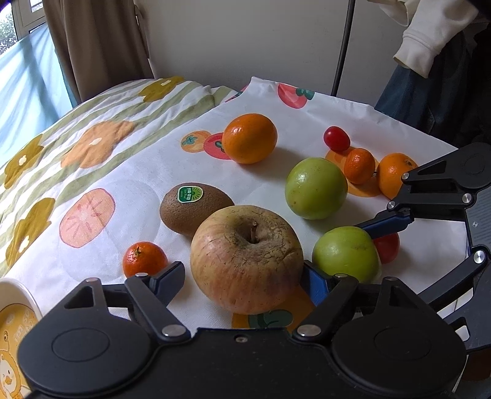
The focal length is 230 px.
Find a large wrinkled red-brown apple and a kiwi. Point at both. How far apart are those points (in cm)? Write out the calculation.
Large wrinkled red-brown apple: pixel (246, 252), depth: about 12.2 cm
Kiwi: pixel (188, 204), depth: about 17.8 cm
Difference across the image: about 5.3 cm
Depth difference = 17.8 - 12.2 = 5.6 cm
Distance = sqrt(difference across the image^2 + depth difference^2) = sqrt(5.3^2 + 5.6^2) = 7.7 cm
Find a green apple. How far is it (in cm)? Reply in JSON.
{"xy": [316, 189], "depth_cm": 17.7}
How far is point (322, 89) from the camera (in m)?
0.709
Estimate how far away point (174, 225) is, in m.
0.181
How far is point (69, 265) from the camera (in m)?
0.182
